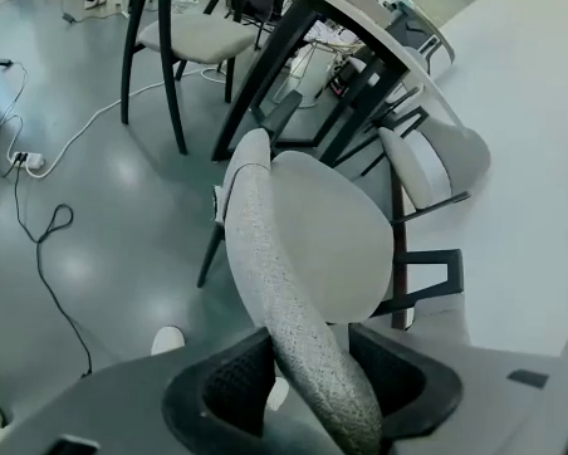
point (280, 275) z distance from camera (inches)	4.0
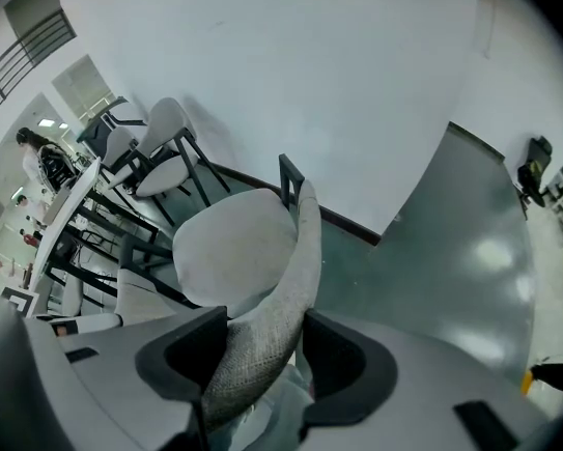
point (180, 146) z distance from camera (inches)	26.0
